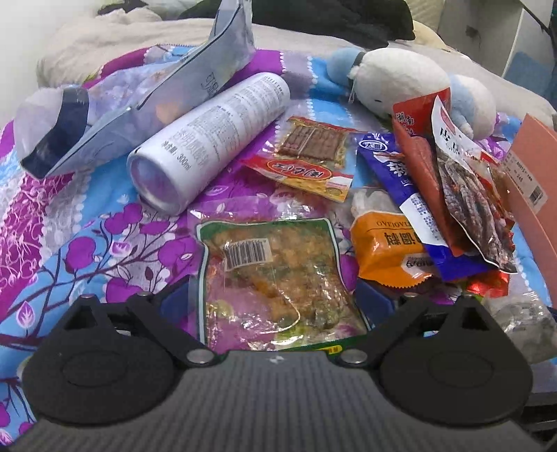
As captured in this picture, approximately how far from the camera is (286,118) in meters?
0.29

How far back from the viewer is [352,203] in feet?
0.64

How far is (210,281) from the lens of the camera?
0.465ft

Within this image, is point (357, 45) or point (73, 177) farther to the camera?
point (357, 45)

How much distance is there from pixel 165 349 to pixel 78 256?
0.398 feet

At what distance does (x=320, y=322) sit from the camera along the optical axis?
134mm

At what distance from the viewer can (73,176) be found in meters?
0.17

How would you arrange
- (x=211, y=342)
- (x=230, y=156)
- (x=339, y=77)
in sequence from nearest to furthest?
(x=211, y=342) → (x=230, y=156) → (x=339, y=77)

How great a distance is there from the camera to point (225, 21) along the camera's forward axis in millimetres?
181

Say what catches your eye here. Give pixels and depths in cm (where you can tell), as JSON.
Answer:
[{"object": "white spray can", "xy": [209, 139], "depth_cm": 18.0}, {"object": "bedspread", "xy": [70, 223], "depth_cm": 15.0}, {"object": "clear green-edged packet", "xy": [279, 275]}]

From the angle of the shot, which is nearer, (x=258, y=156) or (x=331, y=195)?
(x=331, y=195)

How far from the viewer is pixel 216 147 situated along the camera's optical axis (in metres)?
0.18

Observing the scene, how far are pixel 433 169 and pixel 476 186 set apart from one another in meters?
0.06

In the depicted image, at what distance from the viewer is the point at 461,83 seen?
25.7 centimetres

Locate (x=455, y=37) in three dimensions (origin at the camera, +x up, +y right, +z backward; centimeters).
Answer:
(141.2, 137.9, -128.9)

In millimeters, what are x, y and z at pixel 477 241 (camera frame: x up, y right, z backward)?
(-17, 144, -148)

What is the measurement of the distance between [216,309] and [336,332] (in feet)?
0.22

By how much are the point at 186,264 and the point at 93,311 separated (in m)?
0.08
